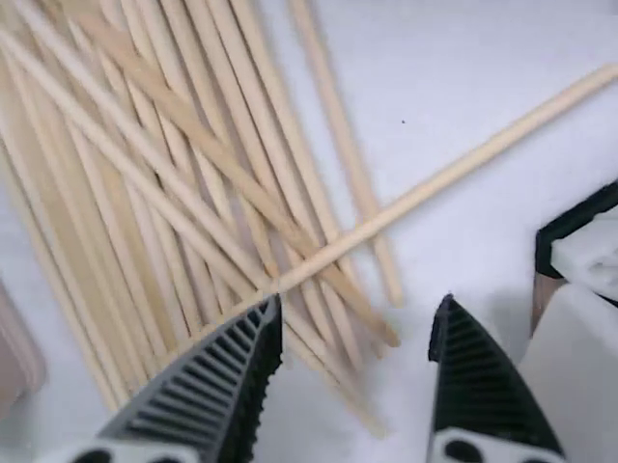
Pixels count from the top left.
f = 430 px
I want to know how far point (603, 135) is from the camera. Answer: Measured from the camera, point (603, 135) is 14.3 centimeters away.
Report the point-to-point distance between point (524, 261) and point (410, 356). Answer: Going straight from point (524, 261) to point (410, 356) covers 5.9 centimeters.
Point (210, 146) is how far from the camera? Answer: The camera sees point (210, 146) at a depth of 14.8 centimeters.
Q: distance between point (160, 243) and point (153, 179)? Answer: Measured point to point, point (160, 243) and point (153, 179) are 2.4 centimeters apart.
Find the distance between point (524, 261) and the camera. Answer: The image puts point (524, 261) at a depth of 16.2 centimeters.
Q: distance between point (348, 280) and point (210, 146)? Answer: The Euclidean distance from point (348, 280) to point (210, 146) measures 7.1 centimeters.
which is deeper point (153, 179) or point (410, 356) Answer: Looking at point (153, 179) and point (410, 356), the one further back is point (410, 356).
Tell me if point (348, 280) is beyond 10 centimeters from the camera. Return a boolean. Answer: true
